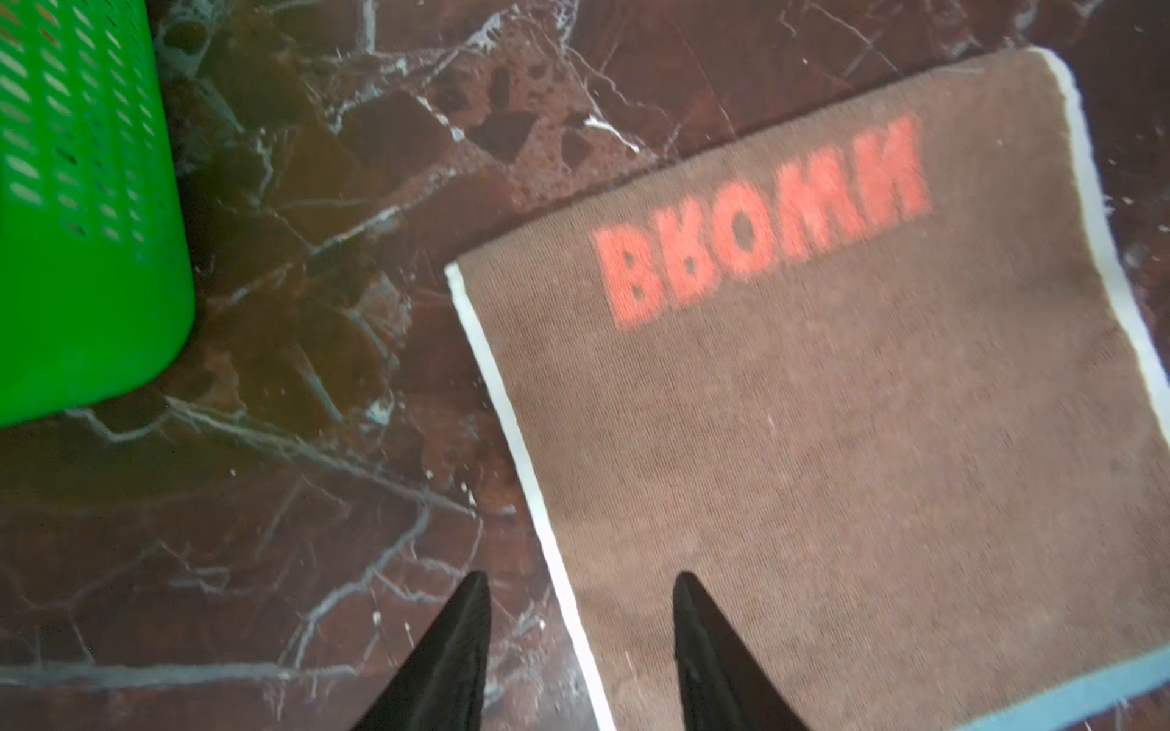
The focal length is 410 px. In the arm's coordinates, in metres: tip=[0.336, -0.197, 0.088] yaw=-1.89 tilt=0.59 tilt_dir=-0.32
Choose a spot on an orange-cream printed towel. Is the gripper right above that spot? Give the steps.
Orange-cream printed towel: at (826, 379)
Going straight down, the gripper lands at: (578, 518)
Offset right in the image ~ 0.107 m
Offset up in the image ~ 0.054 m
Image right, in the arm's axes = (cos(yaw), sin(yaw)) = (cos(-1.89), sin(-1.89)) = (-0.314, -0.949)
Image up, in the arm's axes = (-sin(yaw), cos(yaw)) = (0.949, -0.314)
Move = offset right * image right + offset up * image up = 0.107 * (-0.314, -0.949) + 0.054 * (0.949, -0.314) = (0.018, -0.118) m
Target = tip + move = (0.336, -0.197) + (0.018, -0.118) = (0.354, -0.315) m
Length of the move = sqrt(0.018**2 + (-0.118)**2) = 0.119 m
Lined up (within 0.02 m)? 0.119 >= 0.02, so no
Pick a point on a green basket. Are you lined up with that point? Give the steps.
Green basket: at (95, 267)
Going straight down, the gripper lands at: (578, 518)
Offset right in the image ~ -0.152 m
Offset up in the image ~ 0.084 m
Image right, in the arm's axes = (cos(yaw), sin(yaw)) = (cos(-1.89), sin(-1.89)) = (-0.314, -0.949)
Image up, in the arm's axes = (-sin(yaw), cos(yaw)) = (0.949, -0.314)
Move = offset right * image right + offset up * image up = -0.152 * (-0.314, -0.949) + 0.084 * (0.949, -0.314) = (0.127, 0.118) m
Target = tip + move = (0.336, -0.197) + (0.127, 0.118) = (0.463, -0.079) m
Length of the move = sqrt(0.127**2 + 0.118**2) = 0.173 m
Lined up (within 0.02 m)? 0.173 >= 0.02, so no
